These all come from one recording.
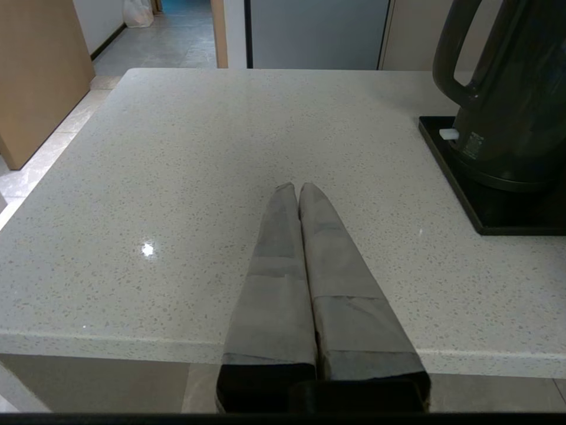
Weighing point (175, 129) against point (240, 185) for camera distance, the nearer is point (240, 185).
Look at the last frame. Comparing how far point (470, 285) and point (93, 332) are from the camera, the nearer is point (93, 332).
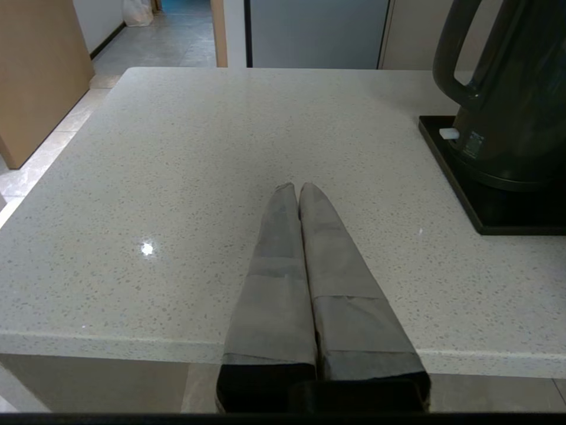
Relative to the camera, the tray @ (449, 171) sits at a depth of 50 cm.
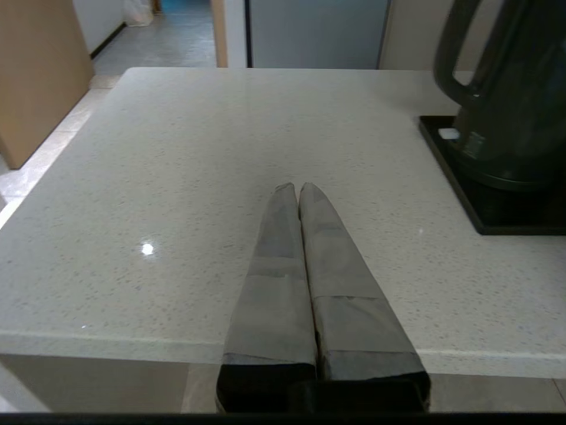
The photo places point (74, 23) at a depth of 213 cm.
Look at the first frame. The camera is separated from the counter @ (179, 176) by 50 cm.
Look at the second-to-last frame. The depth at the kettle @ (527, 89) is 42 cm.
